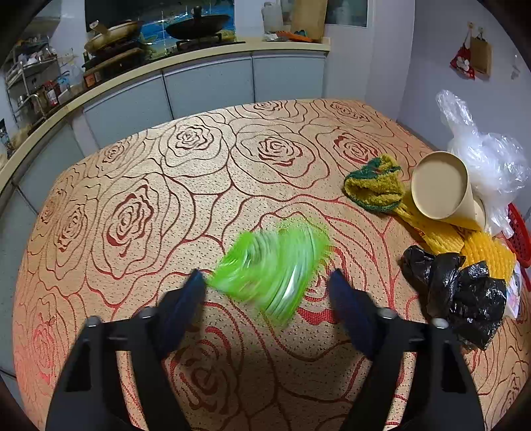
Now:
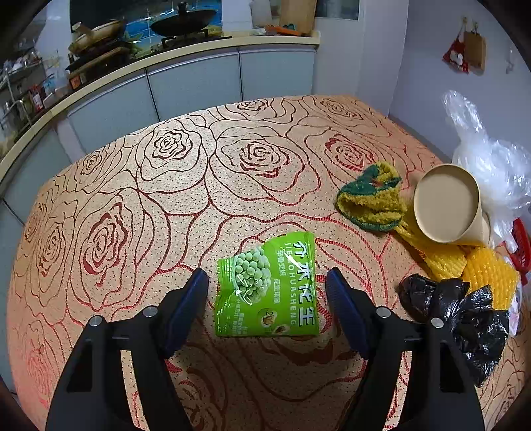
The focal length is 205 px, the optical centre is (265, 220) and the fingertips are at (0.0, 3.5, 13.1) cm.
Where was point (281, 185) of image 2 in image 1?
[295, 172]
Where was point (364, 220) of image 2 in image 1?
[368, 202]
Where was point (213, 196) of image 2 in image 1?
[235, 180]
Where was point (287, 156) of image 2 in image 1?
[300, 150]
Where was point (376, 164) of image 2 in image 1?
[379, 157]
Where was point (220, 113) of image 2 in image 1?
[238, 112]
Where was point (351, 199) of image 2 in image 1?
[357, 183]
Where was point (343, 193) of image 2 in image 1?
[350, 178]
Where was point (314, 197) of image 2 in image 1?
[324, 183]
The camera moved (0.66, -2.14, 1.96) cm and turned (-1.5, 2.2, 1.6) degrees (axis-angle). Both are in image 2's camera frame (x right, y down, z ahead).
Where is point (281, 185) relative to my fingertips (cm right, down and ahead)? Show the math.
In image 1: (295, 172)
Lens distortion: small
With the camera's turn undone = (295, 172) rotated by (1.5, -2.2, -1.6) degrees = (286, 166)
Shift in y = 166 - 185 = -19 px
Pixels from centre = 166 - 220 = -54 px
Depth = (focal length × move down - pixels from centre × move ahead) / shift = (205 × (-2.14) - (-54) × 1.96) / (-19) = (-438.7 - (-105.84)) / (-19) = -332.86 / (-19) = 17.5 cm
Right of the camera = (x - centre x) × depth / focal length = (281 - 265) × 17.5 / 205 = 1.4 cm
Down from the camera = (y - centre y) × depth / focal length = (185 - 220) × 17.5 / 205 = -3.0 cm
Offset = (right, down, depth) - fingertips = (1.4, -3.0, 17.5) - (0.0, 3.5, 13.1) = (1.4, -6.5, 4.4) cm
Between the fingers? no
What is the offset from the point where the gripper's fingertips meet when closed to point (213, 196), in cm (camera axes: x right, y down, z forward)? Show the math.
In image 1: (235, 180)
Lens distortion: small
With the camera's turn undone = (235, 180) rotated by (1.5, -2.2, -1.6) degrees = (226, 175)
Shift in y = 175 - 196 = -21 px
Pixels from centre = 175 - 220 = -45 px
Depth = (focal length × move down - pixels from centre × move ahead) / shift = (205 × (-2.14) - (-45) × 1.96) / (-21) = (-438.7 - (-88.2)) / (-21) = -350.5 / (-21) = 16.7 cm
Right of the camera = (x - centre x) × depth / focal length = (213 - 265) × 16.7 / 205 = -4.2 cm
Down from the camera = (y - centre y) × depth / focal length = (196 - 220) × 16.7 / 205 = -2.0 cm
Offset = (right, down, depth) - fingertips = (-4.2, -2.0, 16.7) - (0.0, 3.5, 13.1) = (-4.2, -5.5, 3.6) cm
Between the fingers? no
